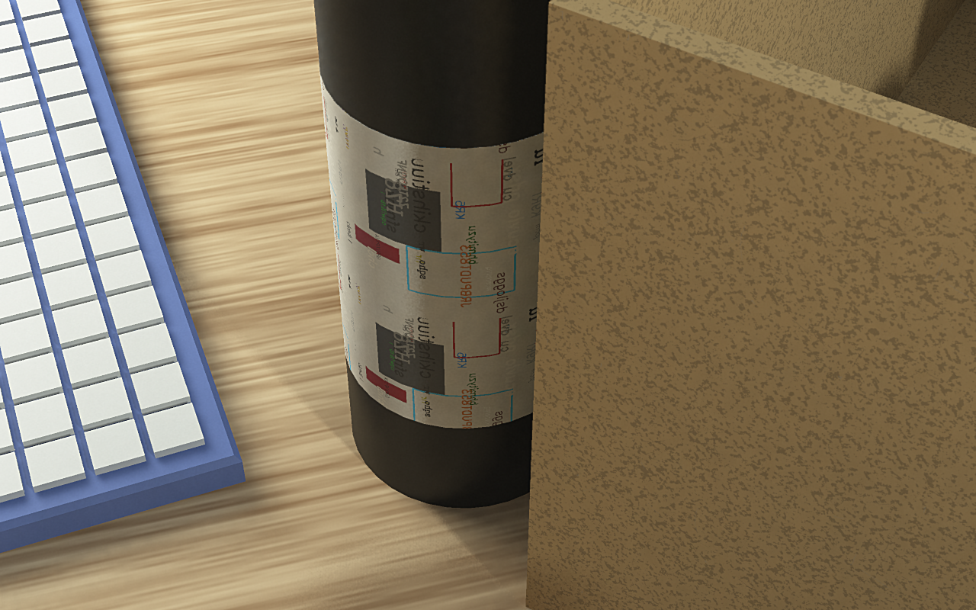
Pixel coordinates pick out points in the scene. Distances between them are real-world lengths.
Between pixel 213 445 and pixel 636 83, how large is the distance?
0.235m

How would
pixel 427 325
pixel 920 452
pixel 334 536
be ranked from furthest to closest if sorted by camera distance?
pixel 334 536
pixel 427 325
pixel 920 452

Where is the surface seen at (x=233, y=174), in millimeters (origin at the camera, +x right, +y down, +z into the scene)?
(-99, -51, 617)

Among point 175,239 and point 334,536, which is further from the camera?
point 175,239

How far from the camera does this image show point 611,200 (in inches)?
13.72

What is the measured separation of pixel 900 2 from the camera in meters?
0.579

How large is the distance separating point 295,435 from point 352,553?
0.052 metres

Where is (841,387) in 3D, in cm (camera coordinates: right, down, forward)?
(7.7, 1.8, 34.7)

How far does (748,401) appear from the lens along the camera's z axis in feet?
1.201

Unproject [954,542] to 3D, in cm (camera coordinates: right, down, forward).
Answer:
(10.6, 5.4, 35.9)

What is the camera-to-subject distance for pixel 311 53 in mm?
670

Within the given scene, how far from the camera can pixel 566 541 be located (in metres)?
0.445

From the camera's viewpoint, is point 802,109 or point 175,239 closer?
point 802,109

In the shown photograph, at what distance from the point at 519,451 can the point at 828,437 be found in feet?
0.490

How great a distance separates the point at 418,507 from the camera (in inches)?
19.91

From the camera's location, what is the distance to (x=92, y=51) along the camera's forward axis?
2.125 feet

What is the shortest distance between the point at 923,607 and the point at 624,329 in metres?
0.098

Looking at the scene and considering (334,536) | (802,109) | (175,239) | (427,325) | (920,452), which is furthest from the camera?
(175,239)

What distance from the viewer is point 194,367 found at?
0.528m

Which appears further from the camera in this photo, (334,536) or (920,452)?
(334,536)

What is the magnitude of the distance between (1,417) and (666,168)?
0.884 ft

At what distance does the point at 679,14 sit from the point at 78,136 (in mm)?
309

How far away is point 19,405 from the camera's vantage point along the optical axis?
0.512 metres
